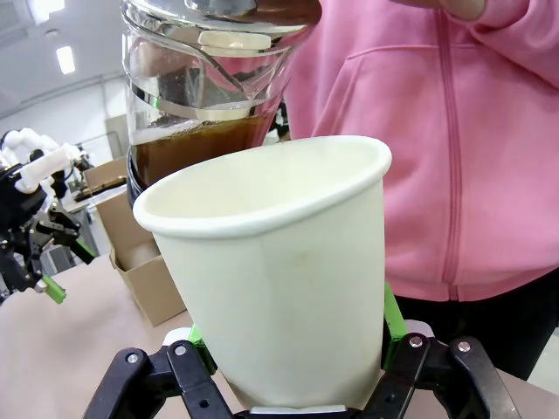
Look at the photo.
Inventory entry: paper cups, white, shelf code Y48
(1) Which of pixel x=493, y=385 and pixel x=438, y=360 is at the front, depth-wise? Tell me briefly.
Solution: Looks like pixel x=493, y=385.
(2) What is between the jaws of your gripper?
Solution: a white paper cup
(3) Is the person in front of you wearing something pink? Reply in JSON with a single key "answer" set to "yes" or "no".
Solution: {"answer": "yes"}
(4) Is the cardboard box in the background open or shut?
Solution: open
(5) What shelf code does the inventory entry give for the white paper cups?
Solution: Y48
(6) From this vantage point, how far off is the point near x=279, y=253? Tell me briefly.
Solution: Looks like 6.9 cm.
